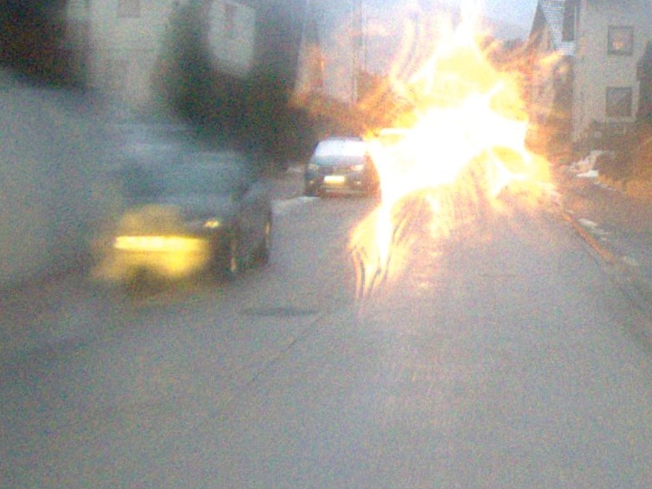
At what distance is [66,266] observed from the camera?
58.0 feet

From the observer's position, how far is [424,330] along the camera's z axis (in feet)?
39.8

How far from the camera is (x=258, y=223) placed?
16236 mm

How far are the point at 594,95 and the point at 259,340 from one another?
57956 mm

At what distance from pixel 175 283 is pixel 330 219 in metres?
23.4

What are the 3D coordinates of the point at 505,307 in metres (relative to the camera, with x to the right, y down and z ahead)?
(1.71, 0.58, 14.00)

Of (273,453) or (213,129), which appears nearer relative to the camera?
(273,453)

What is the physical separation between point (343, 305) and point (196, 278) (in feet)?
8.52

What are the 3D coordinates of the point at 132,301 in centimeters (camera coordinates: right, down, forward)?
(-201, 55, 1595)

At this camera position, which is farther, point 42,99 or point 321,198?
point 321,198

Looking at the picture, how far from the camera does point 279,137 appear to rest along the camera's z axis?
5312 cm

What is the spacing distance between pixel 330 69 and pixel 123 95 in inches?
1122

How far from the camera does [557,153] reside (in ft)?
226

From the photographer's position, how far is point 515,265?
713 inches

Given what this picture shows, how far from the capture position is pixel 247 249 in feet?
53.3

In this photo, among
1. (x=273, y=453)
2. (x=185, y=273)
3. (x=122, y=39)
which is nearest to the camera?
(x=273, y=453)

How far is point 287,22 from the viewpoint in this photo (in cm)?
6619

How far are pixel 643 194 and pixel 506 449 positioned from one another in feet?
96.6

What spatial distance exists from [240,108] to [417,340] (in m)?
41.0

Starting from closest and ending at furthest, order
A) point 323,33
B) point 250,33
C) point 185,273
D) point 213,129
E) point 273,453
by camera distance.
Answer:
point 273,453 < point 185,273 < point 213,129 < point 250,33 < point 323,33

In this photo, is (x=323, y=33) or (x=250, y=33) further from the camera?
(x=323, y=33)

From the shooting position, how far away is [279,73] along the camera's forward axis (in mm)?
53383

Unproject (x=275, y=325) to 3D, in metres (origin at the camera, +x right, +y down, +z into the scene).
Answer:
(-0.40, 0.64, 12.43)
